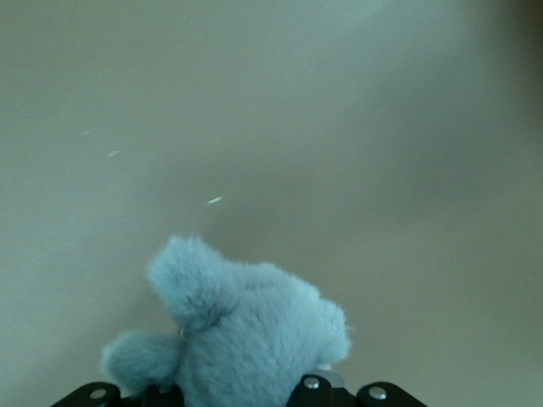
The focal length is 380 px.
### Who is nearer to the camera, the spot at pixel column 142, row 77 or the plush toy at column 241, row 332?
The plush toy at column 241, row 332.

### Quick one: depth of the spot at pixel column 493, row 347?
33.1 centimetres.

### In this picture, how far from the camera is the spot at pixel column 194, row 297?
12.0 centimetres.

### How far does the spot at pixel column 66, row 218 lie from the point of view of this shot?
30.7 centimetres.

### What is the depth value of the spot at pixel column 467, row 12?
26.4 centimetres.

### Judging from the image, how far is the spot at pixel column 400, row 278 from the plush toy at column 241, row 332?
23.4 centimetres.

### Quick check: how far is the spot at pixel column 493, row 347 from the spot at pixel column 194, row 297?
32.2 centimetres.

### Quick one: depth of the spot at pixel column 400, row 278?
31.6 centimetres.

